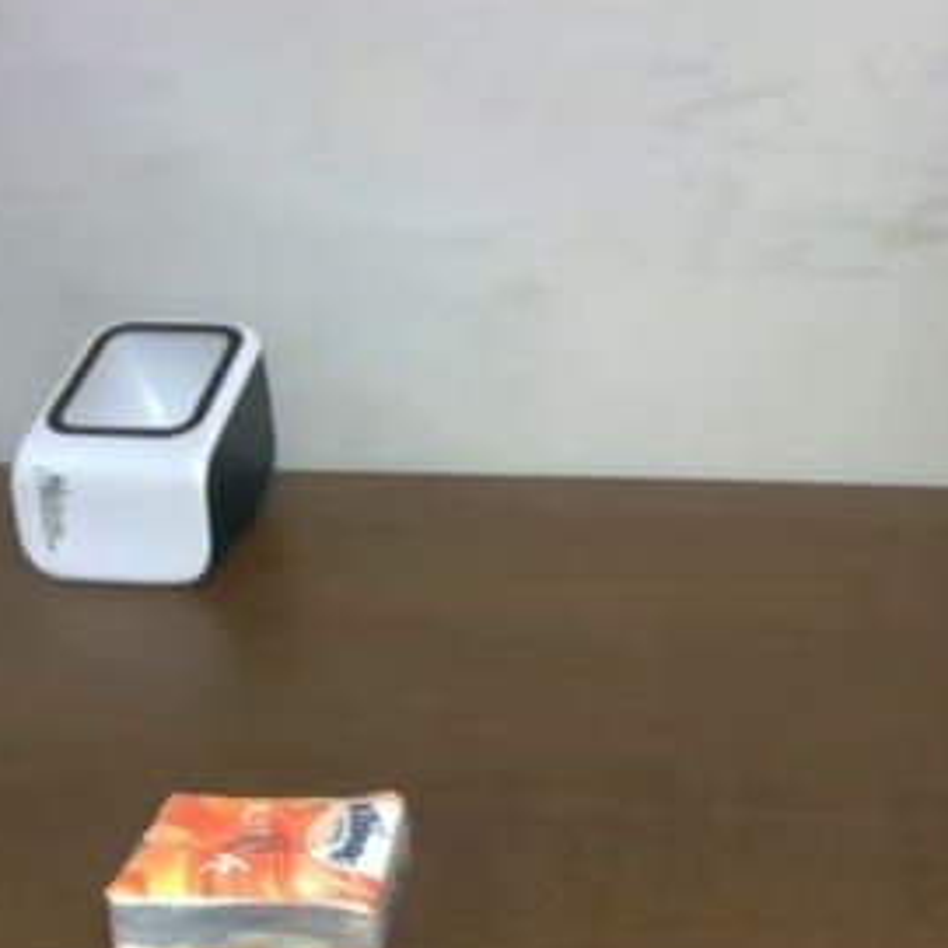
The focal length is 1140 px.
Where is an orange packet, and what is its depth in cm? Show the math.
Position in the image: (257, 876)
Opposite edges: (113, 879), (400, 879)
Apparent span = 400 - 113 = 287 px
Actual span ≈ 7.9 cm
Depth = focal length × actual span / apparent span = 1140 × 7.9 / 287 = 31.4 cm
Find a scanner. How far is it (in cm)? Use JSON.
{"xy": [145, 449], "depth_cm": 49.2}
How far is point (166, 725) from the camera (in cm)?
42.6
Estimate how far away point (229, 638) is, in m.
0.483
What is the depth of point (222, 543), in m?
0.527
